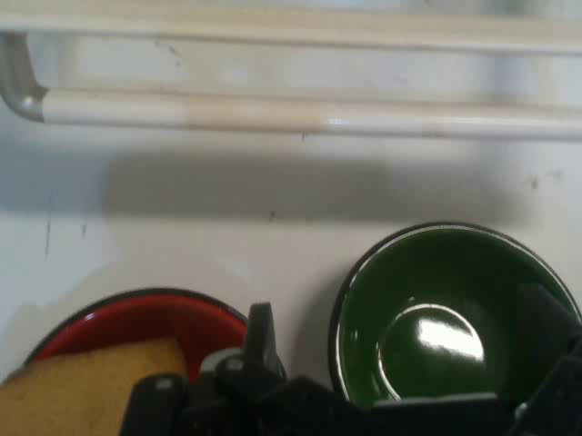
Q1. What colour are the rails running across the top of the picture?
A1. Cream or off-white

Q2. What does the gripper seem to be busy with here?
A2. It seems to be moving or reaching for something around two round dishes.

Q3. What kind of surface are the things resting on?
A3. They are on a pale, whitish surface with a few dark marks and scuffs.

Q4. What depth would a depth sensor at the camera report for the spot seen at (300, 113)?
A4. about 283 mm

